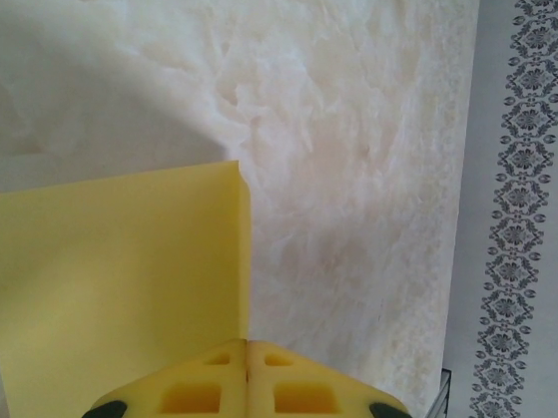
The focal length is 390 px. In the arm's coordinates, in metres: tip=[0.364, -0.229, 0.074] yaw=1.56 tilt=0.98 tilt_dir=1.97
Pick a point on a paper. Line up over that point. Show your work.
Paper: pixel (114, 278)
Going straight down, the gripper lands at: (105, 310)
Gap right in the image ≈ 0.004 m
Gap up in the image ≈ 0.010 m
Image right, in the arm's axes = (cos(yaw), sin(yaw)) = (cos(1.56), sin(1.56)) = (0.011, 1.000)
Image up, in the arm's axes = (-sin(yaw), cos(yaw)) = (-1.000, 0.011)
Move = gap right × image right + gap up × image up = 0.004 × (0.011, 1.000) + 0.010 × (-1.000, 0.011) = (-0.010, 0.004) m
New position = tip + move = (0.364, -0.229) + (-0.010, 0.004) = (0.354, -0.225) m
Length of the move = √((-0.010)² + 0.004²) = 0.011 m
Lined up before moving (within 0.02 m)? 0.011 < 0.02, so yes
